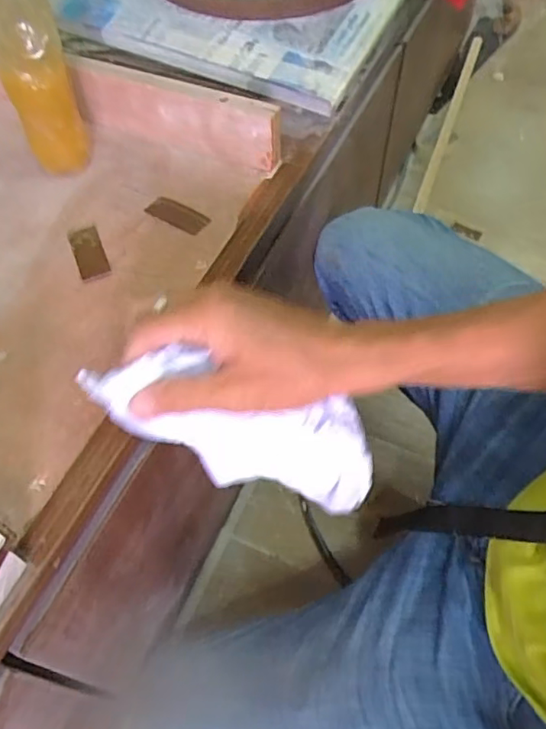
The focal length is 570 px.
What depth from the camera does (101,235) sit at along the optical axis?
452 mm

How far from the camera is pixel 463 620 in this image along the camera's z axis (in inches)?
16.63

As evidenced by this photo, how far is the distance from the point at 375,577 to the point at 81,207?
1.276ft

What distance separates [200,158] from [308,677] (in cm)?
43.8

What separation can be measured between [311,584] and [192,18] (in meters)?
0.652

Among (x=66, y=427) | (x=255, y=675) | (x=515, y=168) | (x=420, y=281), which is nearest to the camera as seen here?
(x=66, y=427)

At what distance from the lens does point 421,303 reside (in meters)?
0.525

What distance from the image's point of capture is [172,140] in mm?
508

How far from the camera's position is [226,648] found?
19.45 inches

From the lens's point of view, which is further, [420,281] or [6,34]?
[420,281]

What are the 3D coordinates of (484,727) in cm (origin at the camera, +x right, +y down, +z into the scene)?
(14.1, 24.0, 38.2)

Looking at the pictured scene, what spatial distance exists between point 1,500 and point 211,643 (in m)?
0.266

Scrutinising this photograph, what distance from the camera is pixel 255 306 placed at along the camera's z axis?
31.1 centimetres

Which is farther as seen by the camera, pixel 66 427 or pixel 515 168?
pixel 515 168

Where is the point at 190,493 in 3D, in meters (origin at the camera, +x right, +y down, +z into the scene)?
(-0.072, 0.112, 0.497)

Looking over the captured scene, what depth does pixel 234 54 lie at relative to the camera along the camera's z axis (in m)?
0.533

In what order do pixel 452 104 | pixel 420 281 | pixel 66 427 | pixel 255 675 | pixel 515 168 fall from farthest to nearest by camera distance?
pixel 452 104 > pixel 515 168 > pixel 420 281 > pixel 255 675 > pixel 66 427

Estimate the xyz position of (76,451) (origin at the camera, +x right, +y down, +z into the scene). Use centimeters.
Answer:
(-11.8, 5.2, 34.4)

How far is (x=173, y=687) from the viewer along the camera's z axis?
500mm

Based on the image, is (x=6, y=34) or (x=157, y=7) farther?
(x=157, y=7)

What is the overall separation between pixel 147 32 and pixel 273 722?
2.051 ft

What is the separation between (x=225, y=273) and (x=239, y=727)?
1.176ft

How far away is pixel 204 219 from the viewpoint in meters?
0.463
